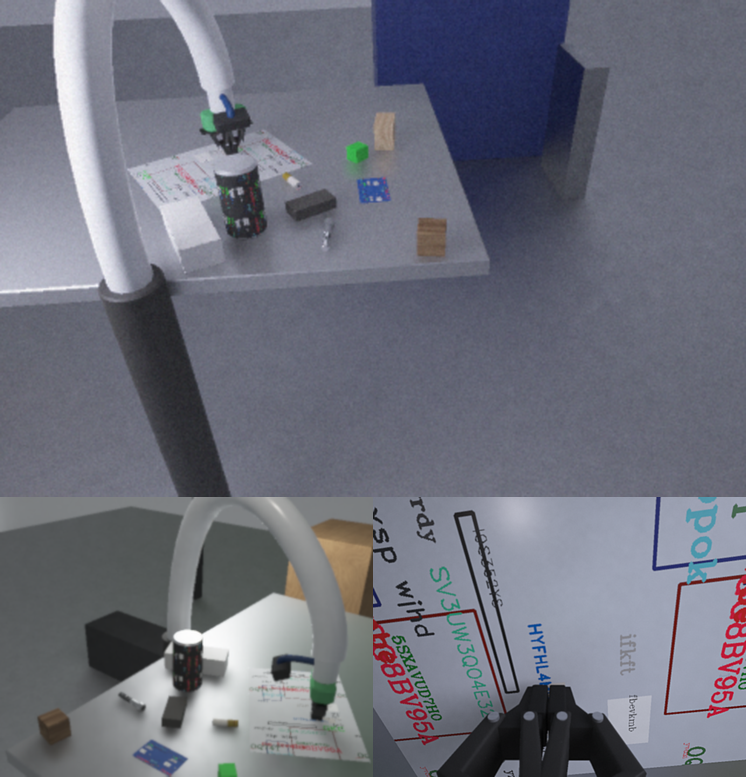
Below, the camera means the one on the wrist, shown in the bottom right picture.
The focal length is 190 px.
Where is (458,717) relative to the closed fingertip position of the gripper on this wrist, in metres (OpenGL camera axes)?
(-0.059, -0.016, -0.015)

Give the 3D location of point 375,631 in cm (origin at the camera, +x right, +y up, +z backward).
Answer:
(-9.6, 0.3, -9.9)

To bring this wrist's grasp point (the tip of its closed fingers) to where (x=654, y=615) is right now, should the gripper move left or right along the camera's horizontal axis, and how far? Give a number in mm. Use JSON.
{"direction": "right", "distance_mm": 54}

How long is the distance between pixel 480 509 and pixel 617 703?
0.403 feet

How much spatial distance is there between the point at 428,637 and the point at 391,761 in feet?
0.362

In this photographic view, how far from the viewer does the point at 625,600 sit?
0.094 metres

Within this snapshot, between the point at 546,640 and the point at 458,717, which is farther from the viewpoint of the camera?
the point at 458,717

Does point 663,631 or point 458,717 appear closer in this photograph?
point 663,631

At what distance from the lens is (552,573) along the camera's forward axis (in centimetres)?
8.9

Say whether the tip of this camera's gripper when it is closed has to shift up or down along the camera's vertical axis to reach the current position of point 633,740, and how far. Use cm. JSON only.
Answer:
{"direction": "down", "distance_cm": 3.5}

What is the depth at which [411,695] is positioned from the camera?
115 millimetres

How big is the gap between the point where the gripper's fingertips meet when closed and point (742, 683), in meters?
0.114

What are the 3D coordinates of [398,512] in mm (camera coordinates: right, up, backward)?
(-67, 52, -79)

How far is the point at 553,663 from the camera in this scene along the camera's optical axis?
10.7 centimetres

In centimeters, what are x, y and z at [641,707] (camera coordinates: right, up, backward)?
(5.1, -4.4, -12.0)

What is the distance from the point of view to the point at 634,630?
0.100m

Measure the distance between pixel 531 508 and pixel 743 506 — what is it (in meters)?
0.088

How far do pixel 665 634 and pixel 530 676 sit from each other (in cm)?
7.7

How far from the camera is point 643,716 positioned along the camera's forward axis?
12.2cm

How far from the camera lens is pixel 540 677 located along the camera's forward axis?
4.36 inches

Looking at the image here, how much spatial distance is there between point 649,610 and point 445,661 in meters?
0.113

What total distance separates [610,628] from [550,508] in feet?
0.201

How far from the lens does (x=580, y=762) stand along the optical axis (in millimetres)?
139

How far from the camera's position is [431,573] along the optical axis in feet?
0.290
